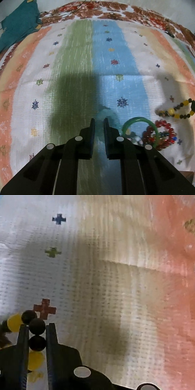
How far from pixel (82, 280) is pixel (123, 206) (meters)? Digits only.
Answer: 0.127
Can you estimate how far pixel (92, 300) is from pixel (68, 351) (meters)? Digits only.
Answer: 0.103
Give me the range from the camera to pixel (114, 201). Give it in meters. Digits only.
Answer: 0.266
Depth reading at pixel (68, 351) (meters)? Digits only.
Answer: 0.098
How far is pixel (192, 231) from me, looking through this camera (meters)? Digits only.
Answer: 0.271
